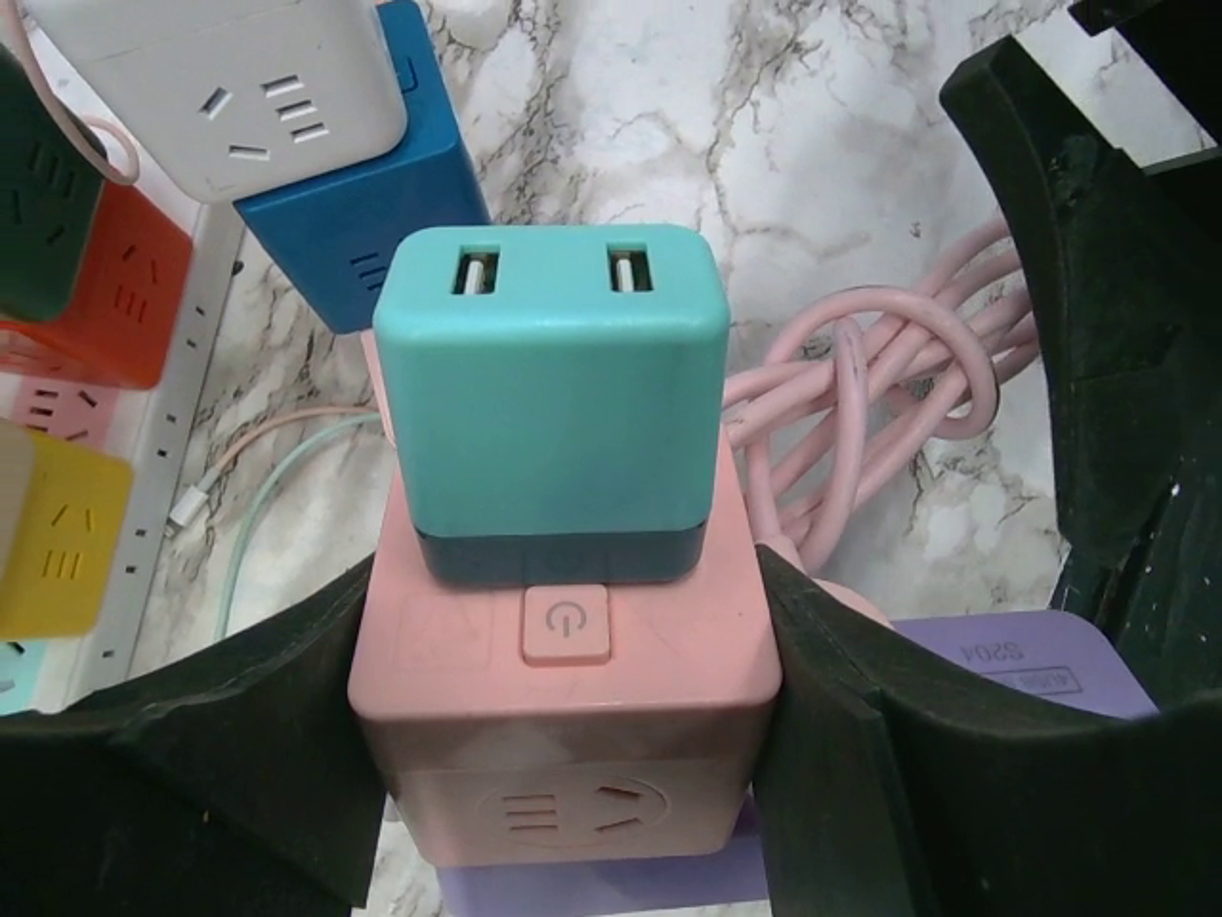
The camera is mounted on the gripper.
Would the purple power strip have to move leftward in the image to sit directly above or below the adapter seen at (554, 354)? yes
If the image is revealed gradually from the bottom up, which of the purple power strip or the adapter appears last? the adapter
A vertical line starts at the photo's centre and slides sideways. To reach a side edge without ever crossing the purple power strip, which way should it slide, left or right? left
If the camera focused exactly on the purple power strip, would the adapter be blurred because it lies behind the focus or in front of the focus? in front of the focus
